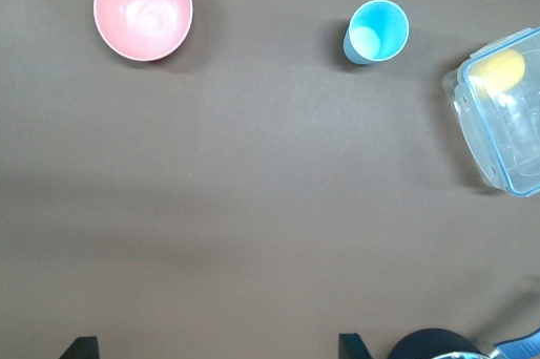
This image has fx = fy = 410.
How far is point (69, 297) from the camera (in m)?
0.653
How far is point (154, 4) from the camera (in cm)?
58.0
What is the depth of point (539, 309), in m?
0.639
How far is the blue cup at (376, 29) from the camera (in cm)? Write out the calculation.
True span ≈ 8.3 cm
Opposite edges: (376, 0), (376, 62)
Span in pixels = 62 - 0 = 62 px
Depth = focal length · true span / span in pixels = 410 · 8.3 / 62 = 54.9 cm
